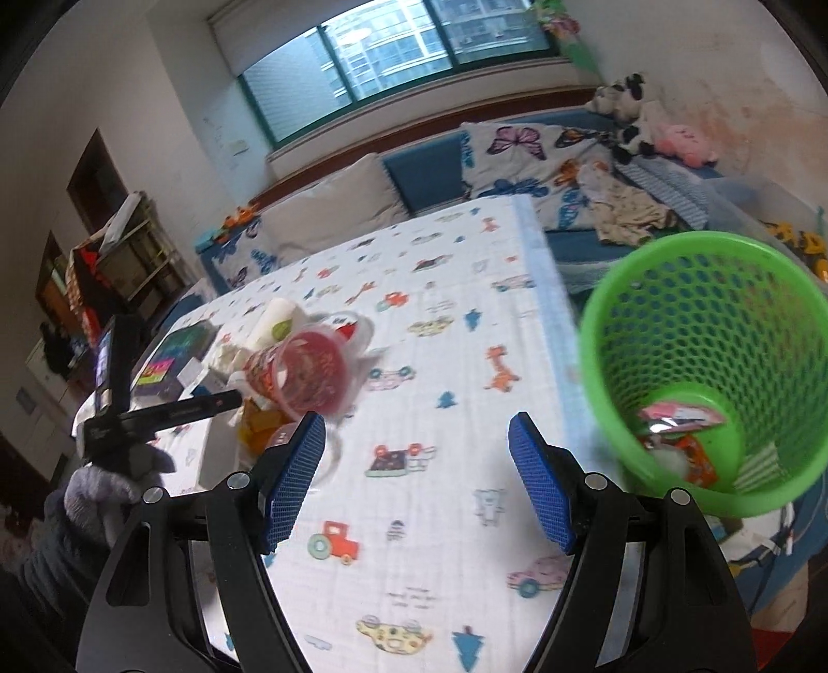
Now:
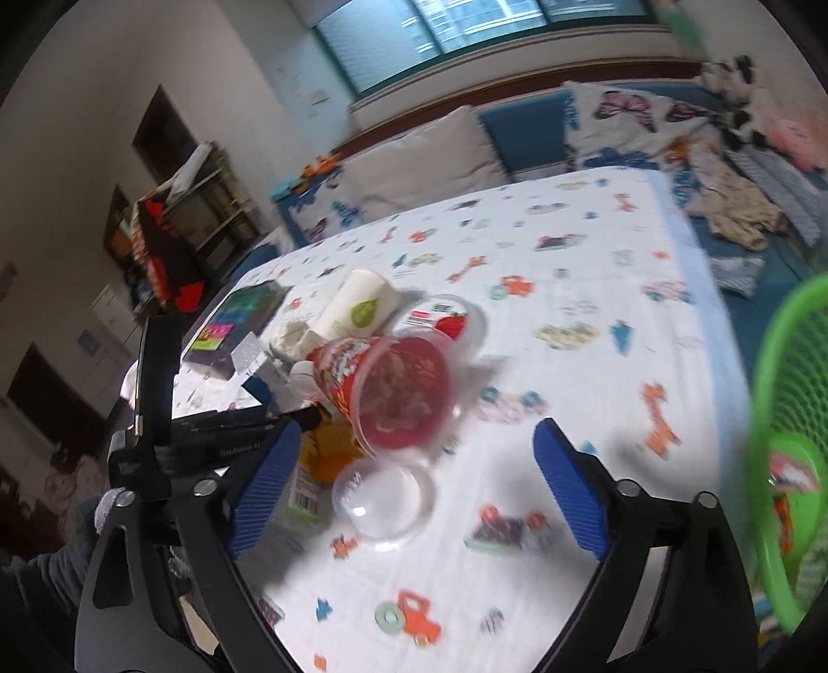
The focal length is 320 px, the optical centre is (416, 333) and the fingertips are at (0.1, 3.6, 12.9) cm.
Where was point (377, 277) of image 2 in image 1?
[291, 303]
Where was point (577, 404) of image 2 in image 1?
[438, 368]
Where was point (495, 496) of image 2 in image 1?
[383, 438]
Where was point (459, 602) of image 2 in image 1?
[368, 521]
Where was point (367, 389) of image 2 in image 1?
[288, 385]
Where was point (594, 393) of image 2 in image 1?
[450, 359]
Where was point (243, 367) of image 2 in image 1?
[190, 381]
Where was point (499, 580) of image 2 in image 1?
[394, 497]
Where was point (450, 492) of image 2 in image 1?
[351, 442]
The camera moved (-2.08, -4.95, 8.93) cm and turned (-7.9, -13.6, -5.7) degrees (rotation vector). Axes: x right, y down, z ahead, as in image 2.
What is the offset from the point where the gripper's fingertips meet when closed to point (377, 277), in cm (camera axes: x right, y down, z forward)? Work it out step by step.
Same point in image 1: (291, 303)
Lens distortion: too large to triangulate
Depth ≈ 31.6 cm
Right of the camera = (x - centre x) × depth / focal length = (377 - 416) × 31.6 / 320 = -3.9 cm
Down from the camera = (y - centre y) × depth / focal length = (277 - 333) × 31.6 / 320 = -5.5 cm
Offset = (right, down, depth) - fingertips = (-3.9, -5.5, 31.6) - (0.1, 3.6, 12.9) = (-4.0, -9.1, 18.7) cm
Between the fingers? no
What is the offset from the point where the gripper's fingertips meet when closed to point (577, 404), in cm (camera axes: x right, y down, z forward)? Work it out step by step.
Same point in image 1: (438, 368)
Lens distortion: too large to triangulate
Depth ≈ 19.1 cm
Right of the camera ≈ 10.7 cm
Down from the camera ≈ 4.7 cm
Offset = (right, down, depth) - fingertips = (10.7, 4.7, 19.1) - (0.1, 3.6, 12.9) = (10.6, 1.1, 6.2) cm
Between the fingers? no
